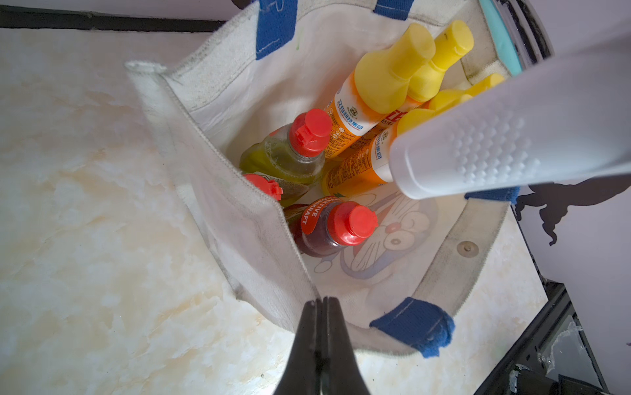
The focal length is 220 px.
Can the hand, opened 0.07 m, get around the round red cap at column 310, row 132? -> yes
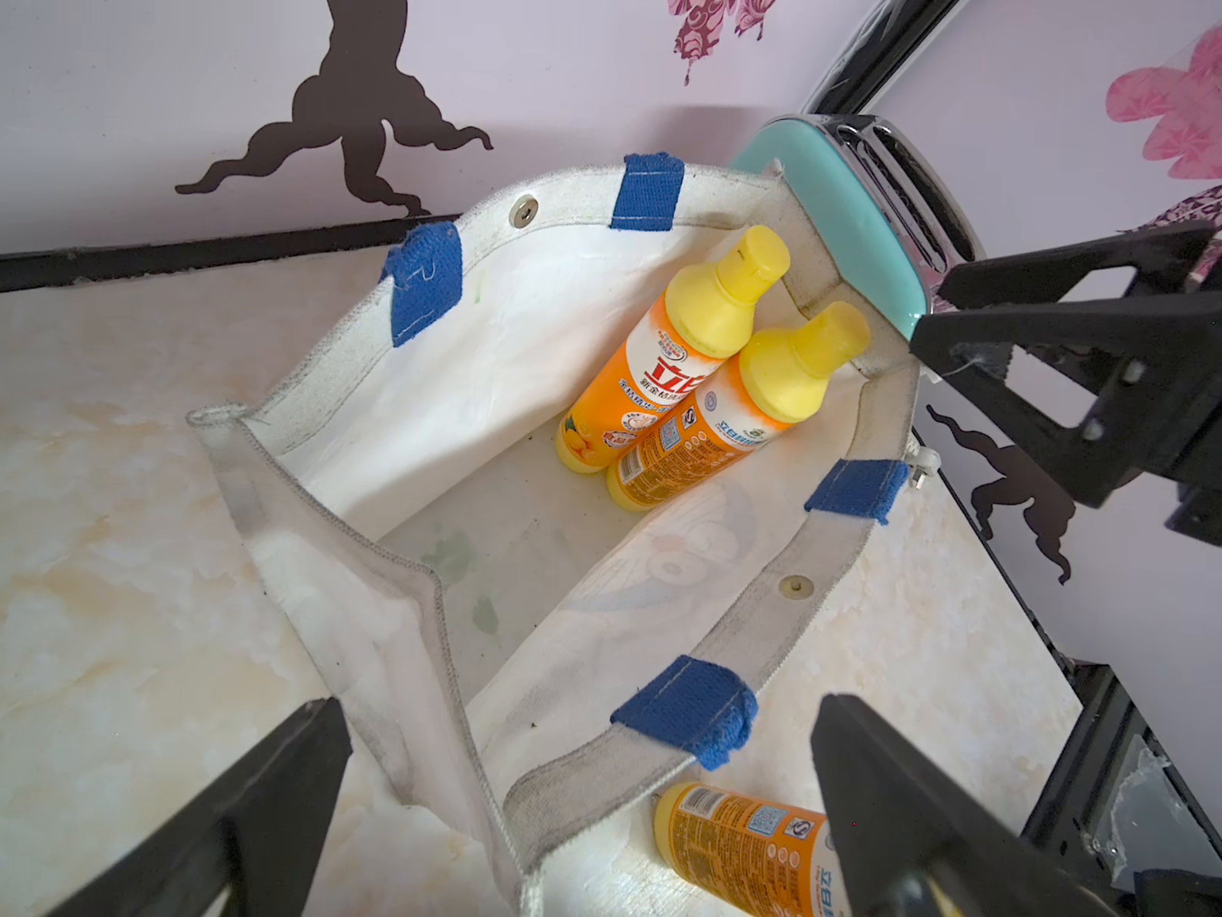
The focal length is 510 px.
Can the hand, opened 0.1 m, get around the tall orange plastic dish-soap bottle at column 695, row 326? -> yes
